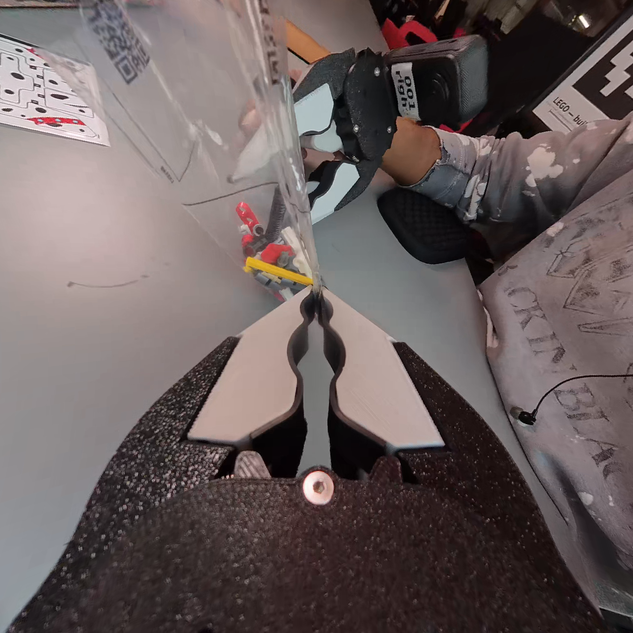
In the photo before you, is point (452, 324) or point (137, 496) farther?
point (452, 324)

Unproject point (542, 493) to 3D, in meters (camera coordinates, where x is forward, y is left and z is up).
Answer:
(0.256, -0.218, -0.170)

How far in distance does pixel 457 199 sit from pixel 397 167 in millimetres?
123

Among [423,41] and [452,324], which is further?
[423,41]

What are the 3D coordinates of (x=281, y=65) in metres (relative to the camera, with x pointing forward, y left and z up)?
(0.086, 0.011, 0.081)

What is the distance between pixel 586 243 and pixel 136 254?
0.442 metres

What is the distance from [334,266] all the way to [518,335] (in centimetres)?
24.9

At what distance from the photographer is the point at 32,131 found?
0.180 meters

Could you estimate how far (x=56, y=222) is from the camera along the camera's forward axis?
161 mm

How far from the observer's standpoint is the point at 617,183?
29.9 cm

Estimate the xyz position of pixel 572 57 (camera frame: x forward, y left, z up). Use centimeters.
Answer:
(75.8, -73.1, 73.8)

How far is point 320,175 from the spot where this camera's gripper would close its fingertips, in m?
0.152

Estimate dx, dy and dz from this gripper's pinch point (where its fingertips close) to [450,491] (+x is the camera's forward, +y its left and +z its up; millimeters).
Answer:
(-98, -28, -51)

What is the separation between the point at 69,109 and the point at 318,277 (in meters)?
0.245

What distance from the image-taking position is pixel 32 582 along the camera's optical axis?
0.323ft

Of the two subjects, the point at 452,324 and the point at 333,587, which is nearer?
the point at 333,587

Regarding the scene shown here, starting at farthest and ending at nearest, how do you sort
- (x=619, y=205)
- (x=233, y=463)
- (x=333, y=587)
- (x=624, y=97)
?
(x=624, y=97) > (x=619, y=205) > (x=233, y=463) > (x=333, y=587)

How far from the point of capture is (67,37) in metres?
0.236

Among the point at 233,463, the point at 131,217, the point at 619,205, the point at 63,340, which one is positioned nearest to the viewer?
the point at 233,463

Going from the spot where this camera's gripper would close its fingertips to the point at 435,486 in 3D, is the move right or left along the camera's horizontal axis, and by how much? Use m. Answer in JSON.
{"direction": "right", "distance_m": 0.025}

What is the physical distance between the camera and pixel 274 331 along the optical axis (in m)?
0.100

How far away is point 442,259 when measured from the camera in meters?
0.371

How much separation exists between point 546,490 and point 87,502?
37.0cm

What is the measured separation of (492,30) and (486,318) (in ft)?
19.619

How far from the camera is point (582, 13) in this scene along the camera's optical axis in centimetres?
341.5

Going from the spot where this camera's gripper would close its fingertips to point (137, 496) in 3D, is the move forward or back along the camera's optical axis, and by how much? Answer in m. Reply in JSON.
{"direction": "back", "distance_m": 0.099}

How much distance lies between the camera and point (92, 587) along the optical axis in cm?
4.0
